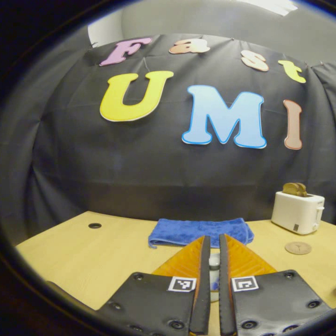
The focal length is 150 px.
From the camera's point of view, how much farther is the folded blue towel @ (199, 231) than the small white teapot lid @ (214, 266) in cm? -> Around 43.0 centimetres.
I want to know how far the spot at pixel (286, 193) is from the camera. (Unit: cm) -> Around 49.6 centimetres.
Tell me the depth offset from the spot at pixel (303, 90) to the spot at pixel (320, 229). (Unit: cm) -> Around -23.7 centimetres.
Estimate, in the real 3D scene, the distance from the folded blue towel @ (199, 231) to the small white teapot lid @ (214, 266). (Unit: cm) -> Around 48.2 centimetres.
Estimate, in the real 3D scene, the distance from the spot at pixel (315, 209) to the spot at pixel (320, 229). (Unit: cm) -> Around 19.2 centimetres.
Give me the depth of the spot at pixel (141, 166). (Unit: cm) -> Around 66.9 centimetres.
